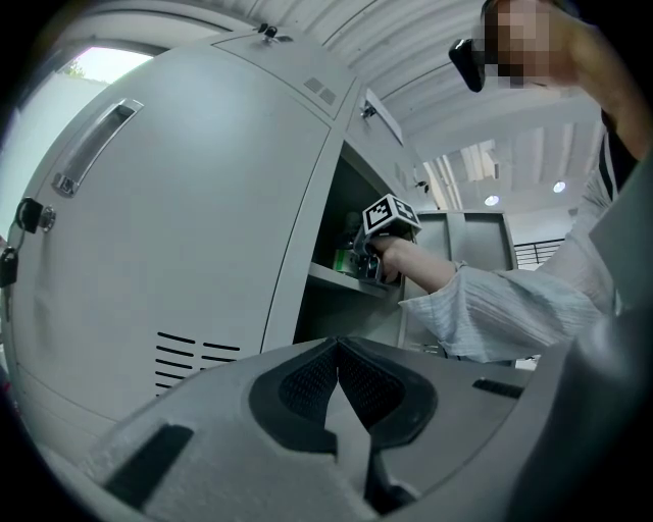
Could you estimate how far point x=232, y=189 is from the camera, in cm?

11.5

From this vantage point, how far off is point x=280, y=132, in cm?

14.8

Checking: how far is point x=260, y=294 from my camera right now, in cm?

12.6

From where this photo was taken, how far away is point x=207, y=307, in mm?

97

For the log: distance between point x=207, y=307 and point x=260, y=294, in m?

0.044

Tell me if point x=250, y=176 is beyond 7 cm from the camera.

yes

